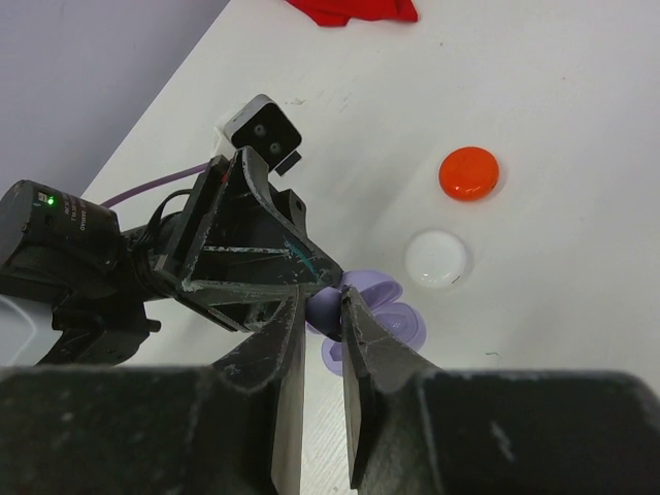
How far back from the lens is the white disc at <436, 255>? roughly 13.1 inches
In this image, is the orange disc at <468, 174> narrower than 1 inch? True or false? false
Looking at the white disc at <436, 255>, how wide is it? roughly 2.0 inches
